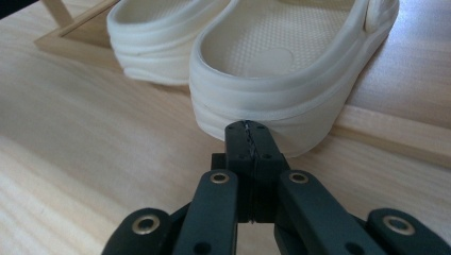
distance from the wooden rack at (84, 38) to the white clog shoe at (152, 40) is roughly one hundred eighty-five millimetres
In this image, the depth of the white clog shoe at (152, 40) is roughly one hundred forty-seven millimetres.
